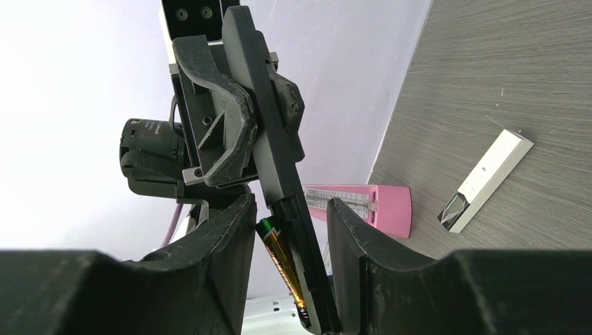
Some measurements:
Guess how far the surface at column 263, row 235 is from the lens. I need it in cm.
13.5 centimetres
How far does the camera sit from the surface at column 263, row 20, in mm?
606 millimetres
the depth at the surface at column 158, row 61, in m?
0.580 metres
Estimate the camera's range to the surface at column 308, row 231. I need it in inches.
4.9 inches
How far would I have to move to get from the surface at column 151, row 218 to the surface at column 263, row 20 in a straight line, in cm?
48.7 centimetres
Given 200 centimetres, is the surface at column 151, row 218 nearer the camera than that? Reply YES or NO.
YES
